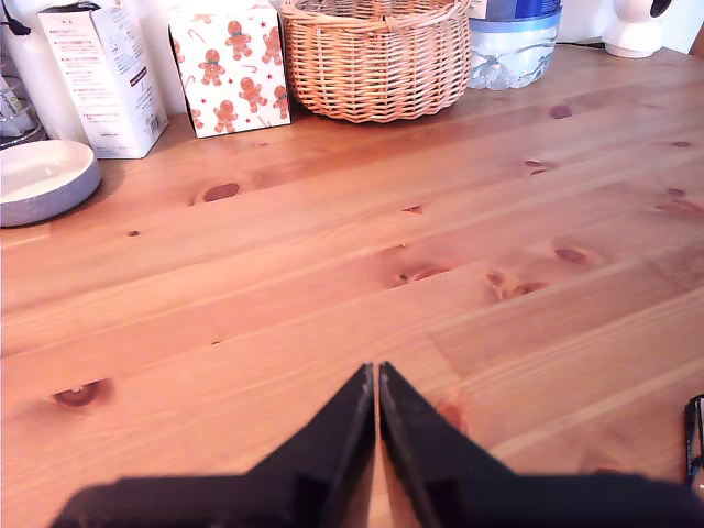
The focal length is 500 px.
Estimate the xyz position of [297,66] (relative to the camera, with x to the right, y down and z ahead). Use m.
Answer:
(-0.072, -0.237, 0.581)

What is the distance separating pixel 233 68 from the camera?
22.07 inches

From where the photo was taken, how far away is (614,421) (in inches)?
11.24

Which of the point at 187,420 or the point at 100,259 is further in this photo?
the point at 100,259

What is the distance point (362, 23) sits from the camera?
0.52 m

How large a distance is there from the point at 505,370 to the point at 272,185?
0.31m

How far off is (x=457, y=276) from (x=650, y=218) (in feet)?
0.62

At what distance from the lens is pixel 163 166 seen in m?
0.55

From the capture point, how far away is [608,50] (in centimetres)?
77.9

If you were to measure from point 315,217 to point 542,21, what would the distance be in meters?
0.41

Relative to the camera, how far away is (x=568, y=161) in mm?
517

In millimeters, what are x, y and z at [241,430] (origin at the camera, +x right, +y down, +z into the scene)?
(-70, 94, 294)

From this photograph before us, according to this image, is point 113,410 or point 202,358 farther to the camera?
point 202,358

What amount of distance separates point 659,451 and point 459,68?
1.511 feet

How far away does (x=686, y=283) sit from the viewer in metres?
0.37

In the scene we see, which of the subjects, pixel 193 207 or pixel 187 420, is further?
pixel 193 207

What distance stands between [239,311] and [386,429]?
279 mm

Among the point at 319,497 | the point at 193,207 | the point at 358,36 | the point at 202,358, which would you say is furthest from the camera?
the point at 358,36

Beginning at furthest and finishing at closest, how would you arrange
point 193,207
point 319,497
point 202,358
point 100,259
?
point 193,207, point 100,259, point 202,358, point 319,497

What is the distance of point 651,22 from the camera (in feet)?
2.39

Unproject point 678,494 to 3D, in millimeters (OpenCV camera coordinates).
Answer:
(35, 25, 54)

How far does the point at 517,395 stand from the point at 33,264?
40.2 cm

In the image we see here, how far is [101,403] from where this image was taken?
0.31m
